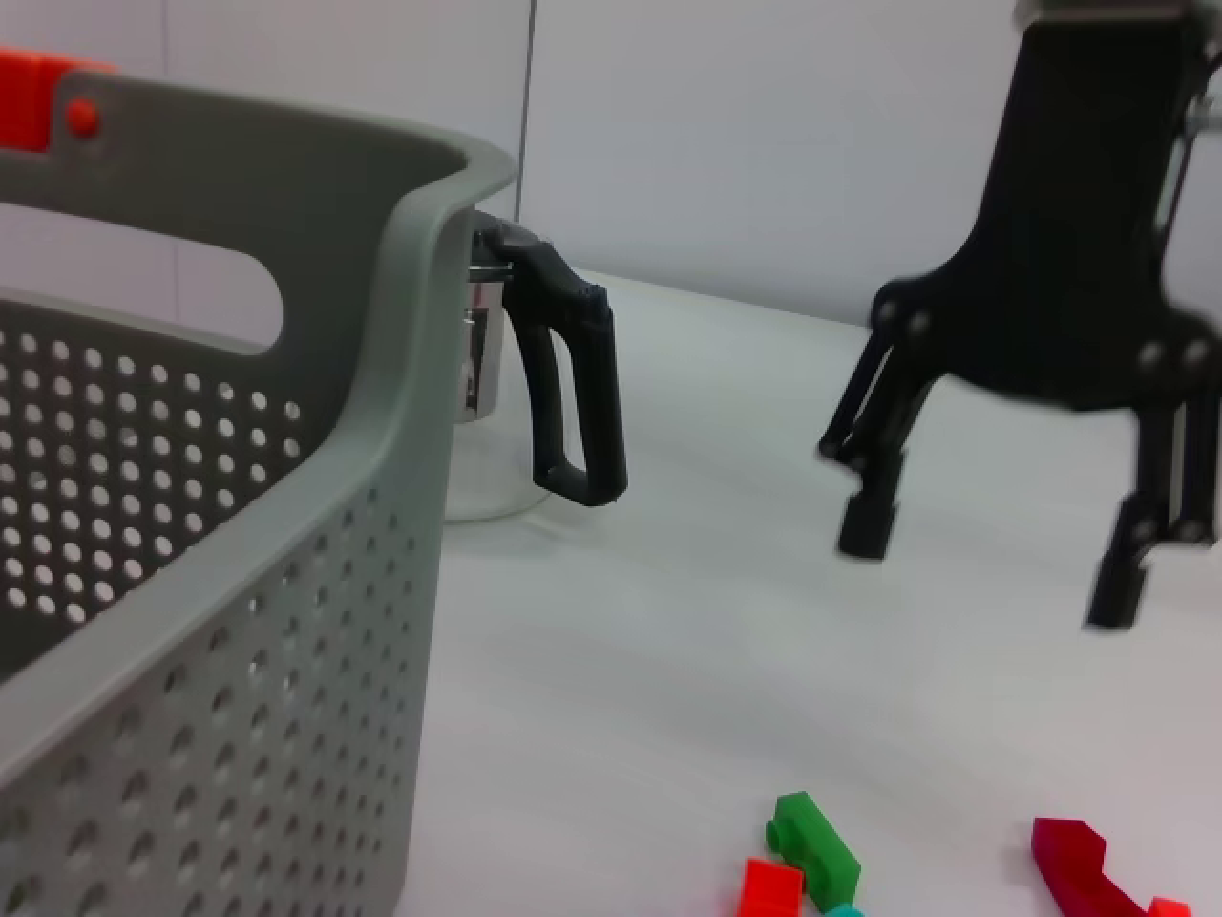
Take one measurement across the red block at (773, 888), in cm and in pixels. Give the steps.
Physical size ~ 1.6 cm
Edges: (743, 888), (802, 888)
Size in pixels = 802 - 743 = 59 px
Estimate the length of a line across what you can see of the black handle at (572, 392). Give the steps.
Physical size ~ 10.8 cm
Edges: (540, 241), (596, 505)
Size in pixels = sqrt((596 - 540)**2 + (505 - 241)**2) = 270 px
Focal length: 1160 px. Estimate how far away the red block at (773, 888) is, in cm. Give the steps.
Depth = focal length * physical size / size in pixels = 1160 * 1.6 / 59 = 31.5 cm
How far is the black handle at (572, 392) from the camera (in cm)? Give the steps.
Depth = focal length * physical size / size in pixels = 1160 * 10.8 / 270 = 46.4 cm
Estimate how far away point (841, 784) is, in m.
0.371
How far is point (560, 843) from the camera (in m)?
0.334
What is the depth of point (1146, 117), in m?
0.279
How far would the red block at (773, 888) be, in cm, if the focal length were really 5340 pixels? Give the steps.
Depth = focal length * physical size / size in pixels = 5340 * 1.6 / 59 = 144.8 cm
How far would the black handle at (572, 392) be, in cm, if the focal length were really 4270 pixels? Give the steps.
Depth = focal length * physical size / size in pixels = 4270 * 10.8 / 270 = 170.8 cm
